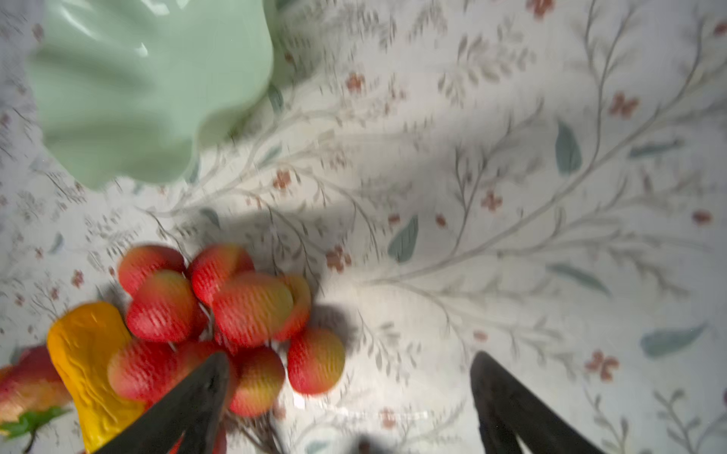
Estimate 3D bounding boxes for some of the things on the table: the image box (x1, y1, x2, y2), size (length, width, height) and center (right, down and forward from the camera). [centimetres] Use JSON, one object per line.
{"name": "red fruit", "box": [287, 329, 345, 395], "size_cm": [3.3, 3.1, 3.4], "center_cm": [-2.7, 7.8, 16.9]}

